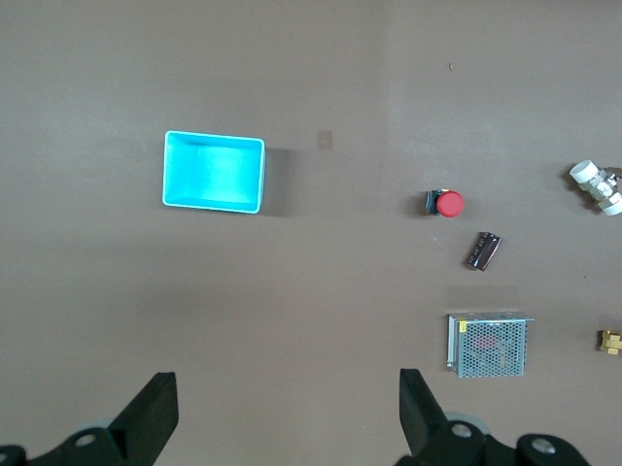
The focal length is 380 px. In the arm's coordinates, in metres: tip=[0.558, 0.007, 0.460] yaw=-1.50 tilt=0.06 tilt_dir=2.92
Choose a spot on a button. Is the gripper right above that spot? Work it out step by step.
Button: pixel (447, 204)
Going straight down, the gripper lands at: (312, 235)
Offset right in the picture ≈ 0.196 m
Offset up in the picture ≈ 0.052 m
Picture right, in the arm's axes = (cos(yaw), sin(yaw)) = (cos(-1.50), sin(-1.50)) = (0.071, -0.997)
Picture up, in the arm's axes = (-sin(yaw), cos(yaw)) = (0.997, 0.071)
Move = offset right × picture right + offset up × picture up = 0.196 × (0.071, -0.997) + 0.052 × (0.997, 0.071) = (0.066, -0.192) m
New position = tip + move = (0.558, 0.007) + (0.066, -0.192) = (0.624, -0.185) m
Distance to move = √(0.066² + (-0.192)²) = 0.203 m
Lined up (within 0.02 m)? 0.203 ≥ 0.02, so no
